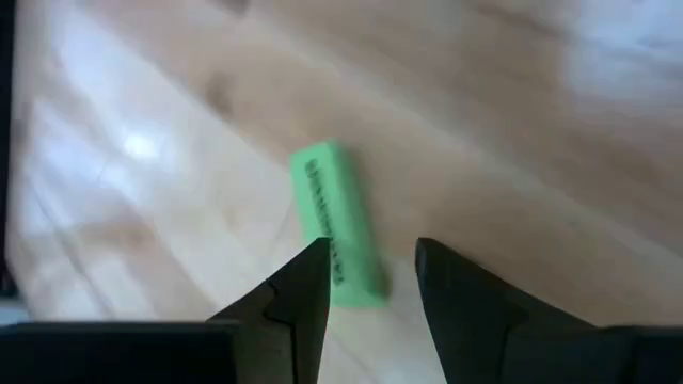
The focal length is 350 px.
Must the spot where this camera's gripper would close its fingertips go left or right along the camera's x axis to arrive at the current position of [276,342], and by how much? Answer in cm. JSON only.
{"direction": "left", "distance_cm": 2.0}

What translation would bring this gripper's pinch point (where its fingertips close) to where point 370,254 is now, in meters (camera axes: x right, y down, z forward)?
(-0.001, 0.002, 0.008)

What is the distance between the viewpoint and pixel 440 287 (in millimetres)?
85

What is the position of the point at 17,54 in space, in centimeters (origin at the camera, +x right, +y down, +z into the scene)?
(-28.9, -12.4, 30.7)

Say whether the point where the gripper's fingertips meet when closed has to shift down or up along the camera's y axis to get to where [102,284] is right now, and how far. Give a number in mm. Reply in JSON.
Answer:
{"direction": "down", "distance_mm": 49}

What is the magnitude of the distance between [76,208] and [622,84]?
33.4 centimetres

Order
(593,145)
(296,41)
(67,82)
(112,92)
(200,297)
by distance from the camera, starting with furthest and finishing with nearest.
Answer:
(67,82)
(112,92)
(200,297)
(296,41)
(593,145)

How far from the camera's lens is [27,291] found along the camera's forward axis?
36.9 cm

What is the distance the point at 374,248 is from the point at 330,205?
0.02 meters

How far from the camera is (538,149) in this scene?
8.8 cm

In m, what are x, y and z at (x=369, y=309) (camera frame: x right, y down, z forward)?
(0.010, 0.041, 0.123)

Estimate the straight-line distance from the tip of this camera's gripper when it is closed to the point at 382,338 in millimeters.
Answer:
35

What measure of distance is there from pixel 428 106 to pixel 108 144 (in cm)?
21.8

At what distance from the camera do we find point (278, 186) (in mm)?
142

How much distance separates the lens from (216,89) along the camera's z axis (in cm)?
15.8

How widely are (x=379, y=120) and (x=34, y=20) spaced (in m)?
0.32

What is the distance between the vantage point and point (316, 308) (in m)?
0.08

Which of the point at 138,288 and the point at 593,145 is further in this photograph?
the point at 138,288

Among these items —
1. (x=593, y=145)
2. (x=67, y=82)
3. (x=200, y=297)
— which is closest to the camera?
(x=593, y=145)

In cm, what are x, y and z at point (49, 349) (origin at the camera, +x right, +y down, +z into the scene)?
(-3.0, 1.6, 3.5)

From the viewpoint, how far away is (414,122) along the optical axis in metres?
0.11

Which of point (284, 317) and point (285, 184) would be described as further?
point (285, 184)

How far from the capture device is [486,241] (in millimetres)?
98

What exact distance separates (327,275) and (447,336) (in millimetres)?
33

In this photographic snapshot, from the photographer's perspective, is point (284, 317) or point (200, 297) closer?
point (284, 317)

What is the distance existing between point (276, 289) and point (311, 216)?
54 mm

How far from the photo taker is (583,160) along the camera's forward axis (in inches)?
3.26
